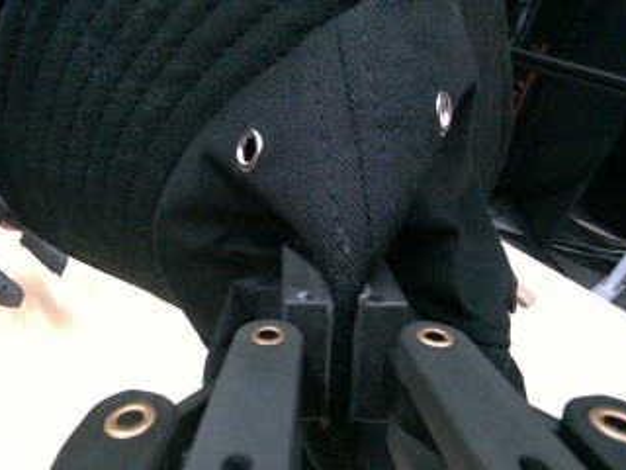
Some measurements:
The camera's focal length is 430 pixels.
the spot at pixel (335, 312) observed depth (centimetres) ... 8.0
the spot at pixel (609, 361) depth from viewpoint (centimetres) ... 41.5
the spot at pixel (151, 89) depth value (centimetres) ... 9.8
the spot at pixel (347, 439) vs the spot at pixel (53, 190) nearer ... spot at pixel (347, 439)
